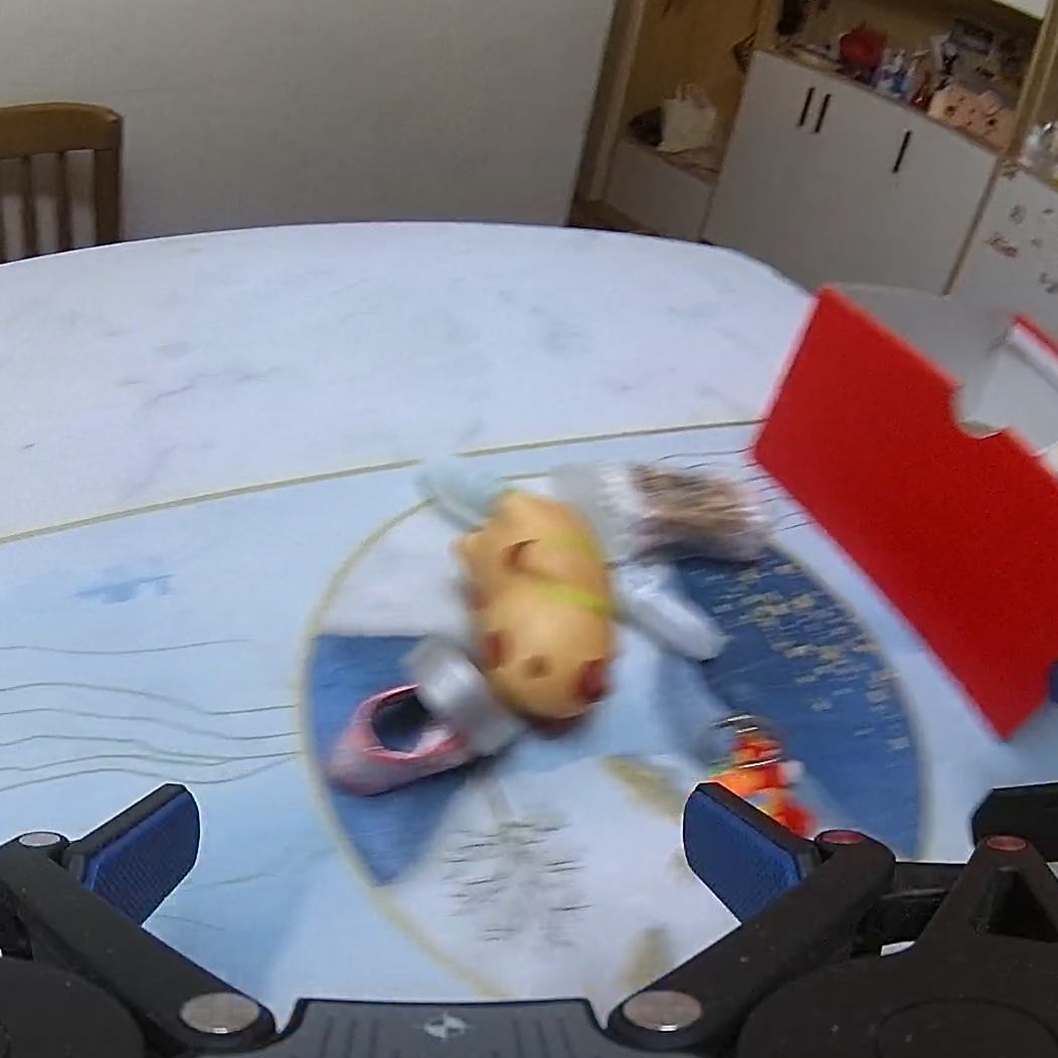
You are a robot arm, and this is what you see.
check: width of the yellow toy at (x=537, y=569) < 10 cm? Return JSON. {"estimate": true}
Give the true size of the yellow toy at (x=537, y=569) along its longest axis. (Unit: centimeters) Return JSON. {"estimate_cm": 7.8}
